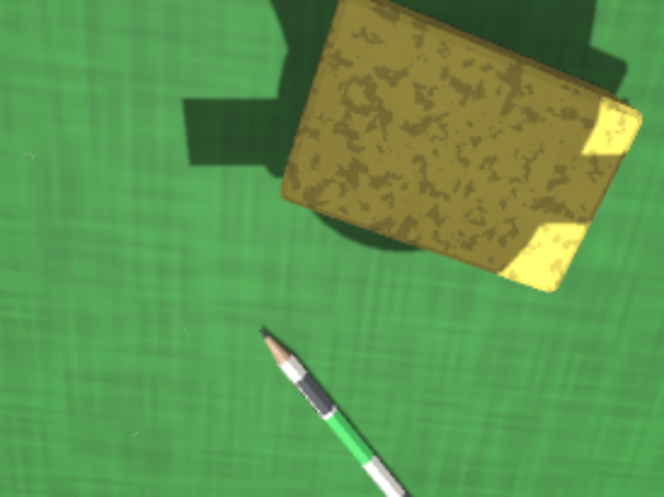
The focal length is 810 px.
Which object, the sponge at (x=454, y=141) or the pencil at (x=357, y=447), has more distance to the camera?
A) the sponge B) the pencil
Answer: B
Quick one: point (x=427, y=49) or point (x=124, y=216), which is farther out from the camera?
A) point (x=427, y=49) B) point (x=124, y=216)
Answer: B
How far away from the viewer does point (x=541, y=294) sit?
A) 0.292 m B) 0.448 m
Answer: A
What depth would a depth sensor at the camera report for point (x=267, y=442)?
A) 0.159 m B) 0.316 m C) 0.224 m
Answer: B
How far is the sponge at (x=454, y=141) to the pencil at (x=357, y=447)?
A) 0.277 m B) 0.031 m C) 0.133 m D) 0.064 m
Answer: C
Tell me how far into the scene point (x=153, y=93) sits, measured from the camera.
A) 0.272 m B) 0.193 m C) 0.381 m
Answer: A
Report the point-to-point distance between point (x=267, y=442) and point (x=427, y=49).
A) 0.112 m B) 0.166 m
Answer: B
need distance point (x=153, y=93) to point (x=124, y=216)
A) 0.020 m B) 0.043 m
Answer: B
